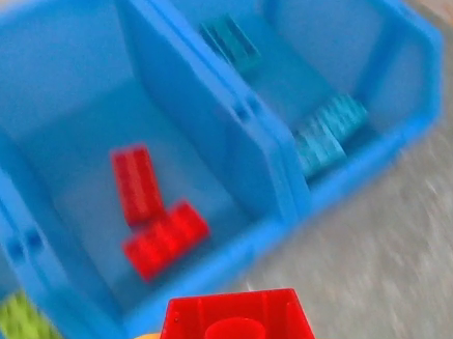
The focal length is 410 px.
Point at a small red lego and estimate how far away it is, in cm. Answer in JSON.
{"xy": [142, 204], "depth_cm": 32.7}
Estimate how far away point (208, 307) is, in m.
0.096
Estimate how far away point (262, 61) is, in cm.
41.4
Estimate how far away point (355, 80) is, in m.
0.373
